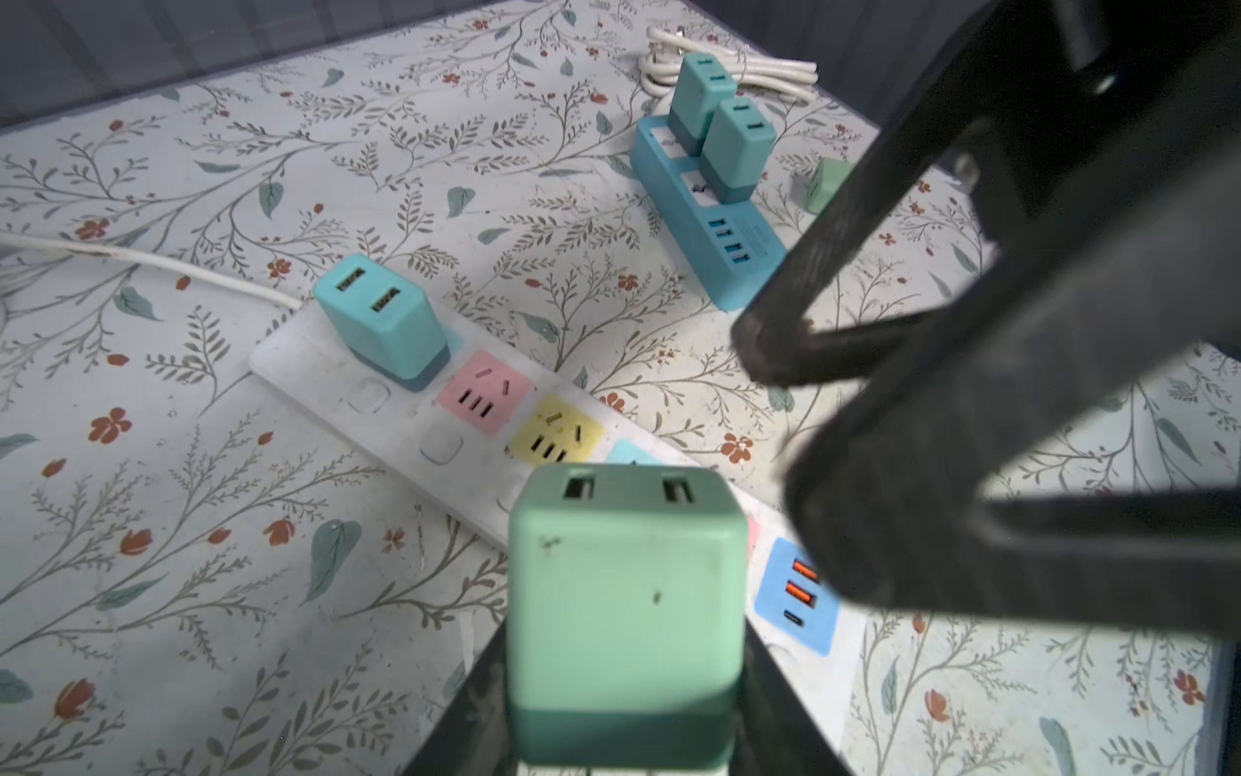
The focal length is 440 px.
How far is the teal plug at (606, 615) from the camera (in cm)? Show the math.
Actual size ~ 3.8 cm
Edges: (508, 613), (744, 619)
Apparent size = sqrt((744 - 508)**2 + (619 - 613)**2) = 236 px
Distance from the camera = focal length * actual size / apparent size = 440 * 3.8 / 236 = 7.1 cm
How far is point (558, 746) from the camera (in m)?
0.074
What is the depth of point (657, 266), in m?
0.308
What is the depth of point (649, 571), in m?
0.068
